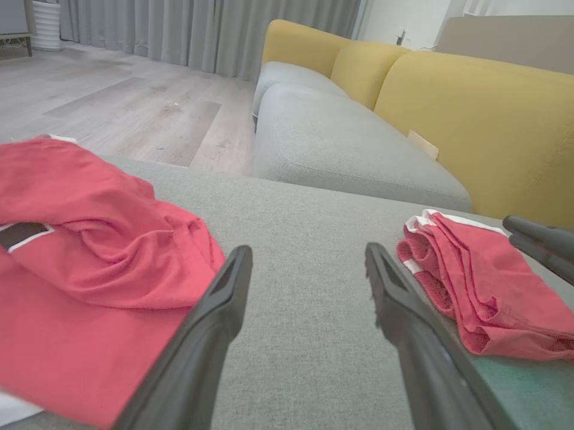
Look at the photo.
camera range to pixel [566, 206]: 66 centimeters
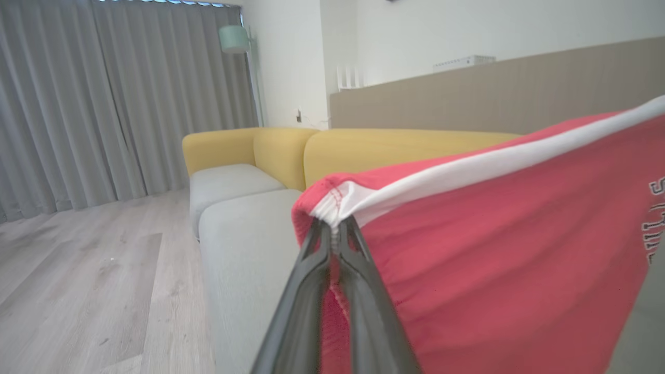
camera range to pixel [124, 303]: 114 centimeters
